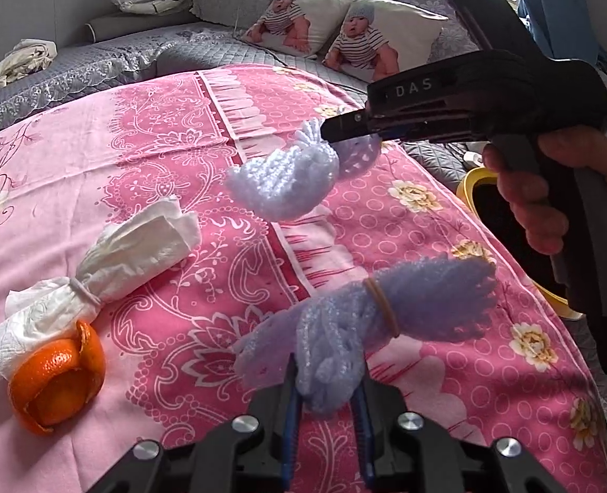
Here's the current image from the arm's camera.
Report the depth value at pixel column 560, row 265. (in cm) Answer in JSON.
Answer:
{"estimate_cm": 13.7}
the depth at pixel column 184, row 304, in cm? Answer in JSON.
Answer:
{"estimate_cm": 19.6}
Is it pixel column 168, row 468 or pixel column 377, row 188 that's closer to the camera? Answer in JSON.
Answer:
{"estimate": "pixel column 168, row 468"}
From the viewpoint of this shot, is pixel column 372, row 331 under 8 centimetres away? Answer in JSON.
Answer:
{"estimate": false}
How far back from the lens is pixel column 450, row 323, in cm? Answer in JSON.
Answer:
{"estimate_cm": 12.1}
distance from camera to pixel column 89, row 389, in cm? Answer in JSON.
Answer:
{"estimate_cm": 13.6}
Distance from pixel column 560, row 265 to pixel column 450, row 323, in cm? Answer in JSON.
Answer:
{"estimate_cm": 8.6}
